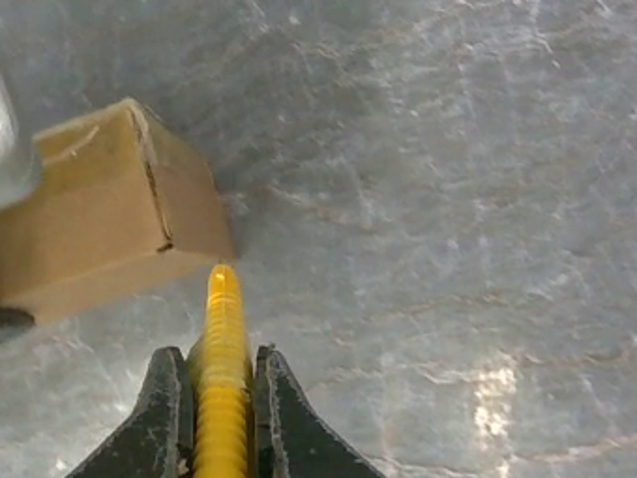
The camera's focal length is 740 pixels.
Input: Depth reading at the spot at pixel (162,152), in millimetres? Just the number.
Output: 249
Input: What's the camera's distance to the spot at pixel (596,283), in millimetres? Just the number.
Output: 308
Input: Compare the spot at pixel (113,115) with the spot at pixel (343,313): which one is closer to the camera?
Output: spot at pixel (113,115)
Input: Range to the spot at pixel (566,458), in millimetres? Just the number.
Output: 303
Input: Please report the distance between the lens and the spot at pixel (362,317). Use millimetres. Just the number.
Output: 316
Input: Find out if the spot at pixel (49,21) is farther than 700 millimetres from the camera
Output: No.
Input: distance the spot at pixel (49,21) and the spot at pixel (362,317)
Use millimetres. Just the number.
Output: 203
